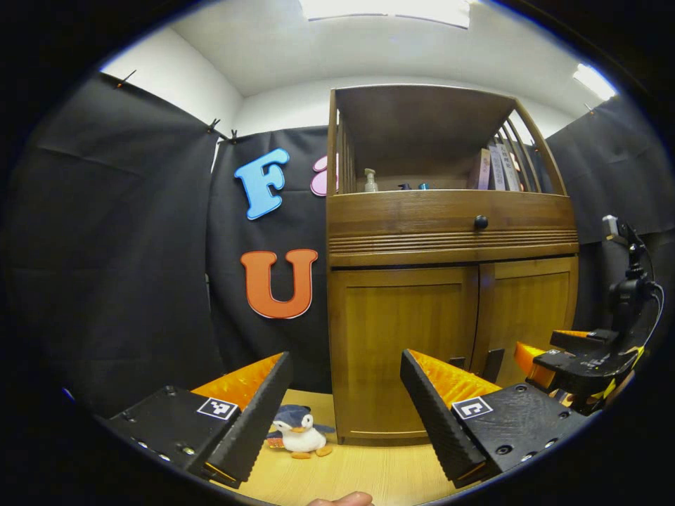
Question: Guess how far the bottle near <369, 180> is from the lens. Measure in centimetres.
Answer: ~73 centimeters

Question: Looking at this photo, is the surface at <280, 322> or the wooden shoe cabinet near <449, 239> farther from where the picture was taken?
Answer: the surface at <280, 322>

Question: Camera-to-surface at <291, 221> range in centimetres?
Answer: ~84 centimeters

